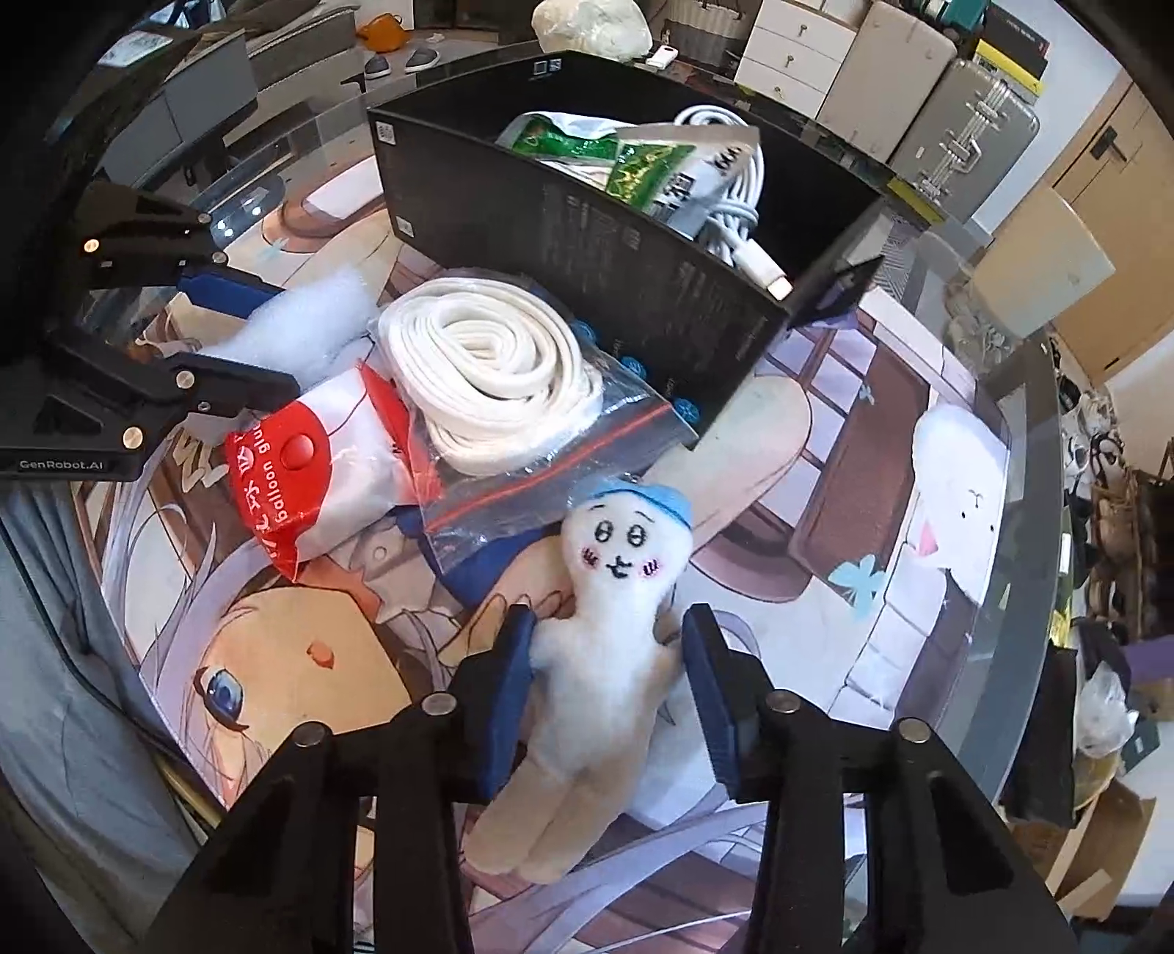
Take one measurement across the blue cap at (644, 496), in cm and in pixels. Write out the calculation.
Actual size ≈ 2.8 cm
Opposite edges: (596, 483), (690, 510)
Apparent size = sqrt((690 - 596)^2 + (510 - 483)^2) = 98 px
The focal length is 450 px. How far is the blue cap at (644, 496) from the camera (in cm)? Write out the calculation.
Depth = focal length * actual size / apparent size = 450 * 2.8 / 98 = 12.9 cm
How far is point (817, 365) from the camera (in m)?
0.175
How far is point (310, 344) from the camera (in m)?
0.131
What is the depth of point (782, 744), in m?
0.067
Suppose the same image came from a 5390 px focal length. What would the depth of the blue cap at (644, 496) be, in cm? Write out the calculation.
Depth = focal length * actual size / apparent size = 5390 * 2.8 / 98 = 154.0 cm
